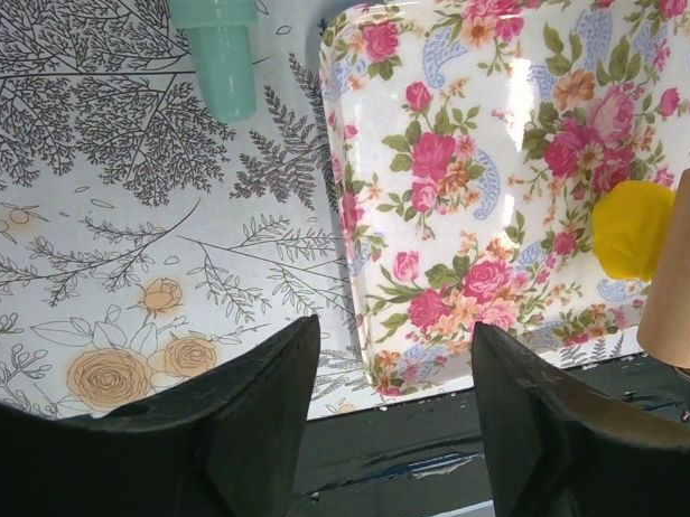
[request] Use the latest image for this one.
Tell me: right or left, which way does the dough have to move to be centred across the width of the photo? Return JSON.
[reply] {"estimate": "left"}
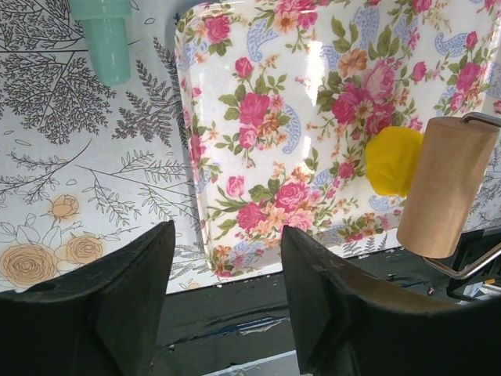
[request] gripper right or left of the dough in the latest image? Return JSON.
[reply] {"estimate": "left"}
